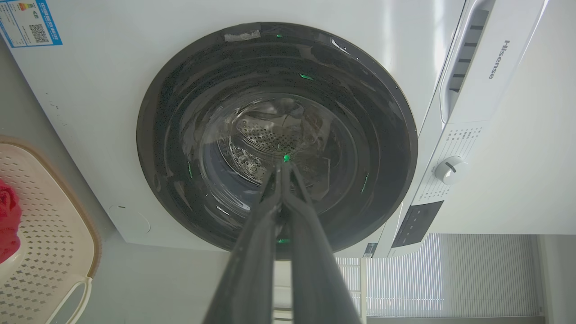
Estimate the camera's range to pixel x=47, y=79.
Roughly 37.4 centimetres.
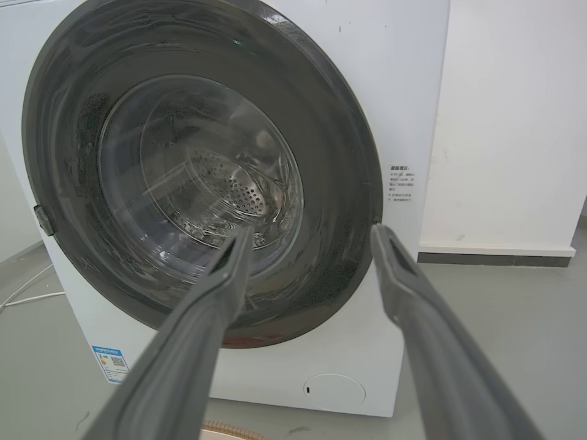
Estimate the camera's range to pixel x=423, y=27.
Roughly 30.3 centimetres.
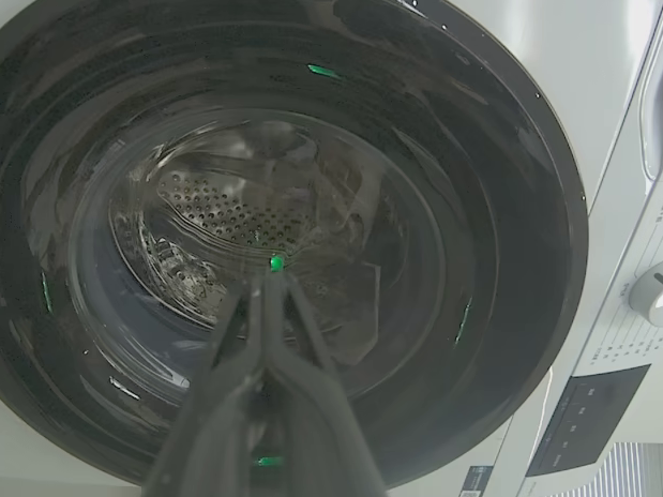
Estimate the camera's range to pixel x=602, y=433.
Roughly 60.7 centimetres.
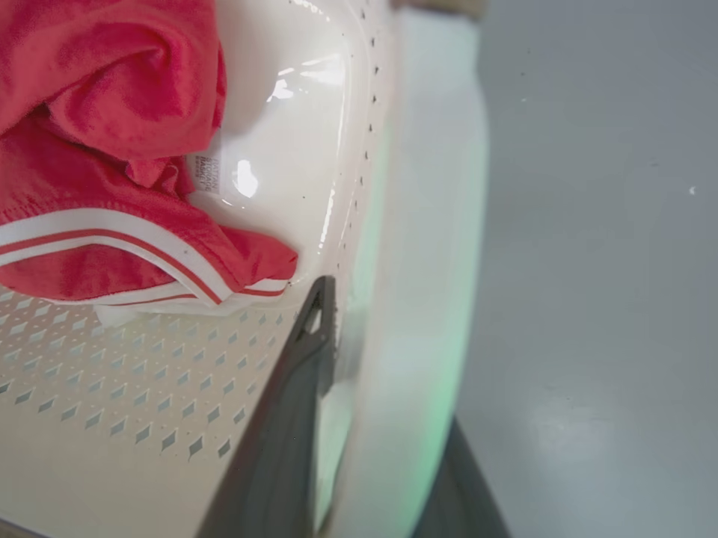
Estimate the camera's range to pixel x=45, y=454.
Roughly 14.2 centimetres.
